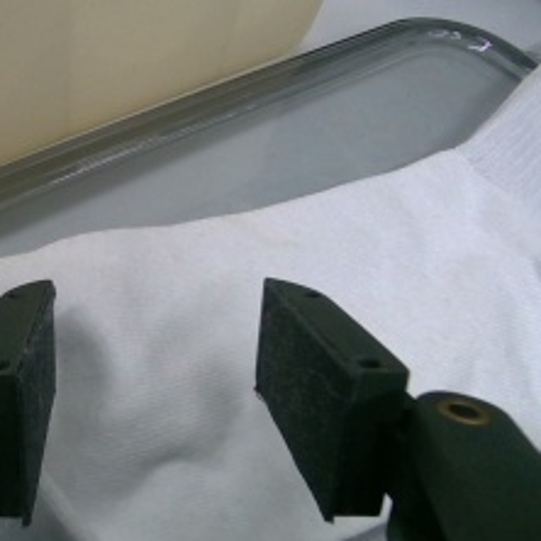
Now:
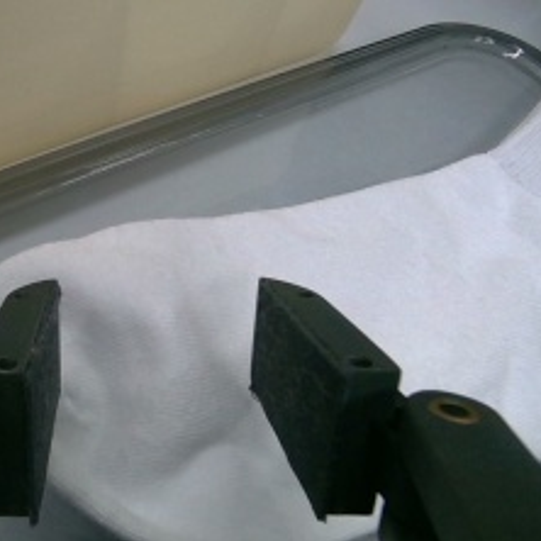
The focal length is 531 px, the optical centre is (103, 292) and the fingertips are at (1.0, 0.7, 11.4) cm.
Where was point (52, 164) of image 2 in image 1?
[8, 176]
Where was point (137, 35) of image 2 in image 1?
[86, 42]
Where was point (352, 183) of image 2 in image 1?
[315, 185]
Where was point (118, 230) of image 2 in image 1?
[70, 242]
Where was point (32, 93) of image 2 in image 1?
out of view
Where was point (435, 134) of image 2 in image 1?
[402, 132]
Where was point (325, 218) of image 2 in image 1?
[287, 221]
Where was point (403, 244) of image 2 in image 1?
[367, 245]
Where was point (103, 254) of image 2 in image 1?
[52, 268]
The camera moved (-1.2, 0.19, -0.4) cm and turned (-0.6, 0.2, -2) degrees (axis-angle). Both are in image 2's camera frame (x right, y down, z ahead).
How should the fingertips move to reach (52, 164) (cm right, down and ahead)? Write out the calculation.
In image 1: (8, 176)
Lens distortion: small
Without the rotation = (8, 176) rotated by (0.6, -0.2, 2) degrees = (10, 167)
Disparity in x = 10 - 52 = -42 px
Pixels from centre = 10 - 103 = -93 px
Depth = (focal length * move right - pixels from centre * move ahead) / disparity = (531 * (-1.2) - (-93) * (-0.4)) / (-42) = (-637.2 - 37.2) / (-42) = -674.4 / (-42) = 16.1 cm
Right of the camera = (x - centre x) * depth / focal length = (52 - 103) * 16.1 / 531 = -1.5 cm
Down from the camera = (y - centre y) * depth / focal length = (164 - 292) * 16.1 / 531 = -3.9 cm
Offset = (right, down, depth) - fingertips = (-1.5, -3.9, 16.1) - (1.0, 0.7, 11.4) = (-2.5, -4.6, 4.7) cm
Would the fingertips close on that exact spot? no
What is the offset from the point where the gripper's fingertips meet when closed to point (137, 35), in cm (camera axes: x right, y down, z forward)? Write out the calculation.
In image 1: (86, 42)
Lens distortion: small
Without the rotation = (86, 42) rotated by (0.6, -0.2, 2) degrees = (93, 35)
Disparity in x = 93 - 137 = -44 px
Pixels from centre = 93 - 103 = -10 px
Depth = (focal length * move right - pixels from centre * move ahead) / disparity = (531 * (-1.2) - (-10) * (-0.4)) / (-44) = (-637.2 - 4) / (-44) = -641.2 / (-44) = 14.6 cm
Right of the camera = (x - centre x) * depth / focal length = (137 - 103) * 14.6 / 531 = 0.9 cm
Down from the camera = (y - centre y) * depth / focal length = (35 - 292) * 14.6 / 531 = -7.1 cm
Offset = (right, down, depth) - fingertips = (0.9, -7.1, 14.6) - (1.0, 0.7, 11.4) = (-0.1, -7.8, 3.2) cm
Would the fingertips close on that exact spot? no
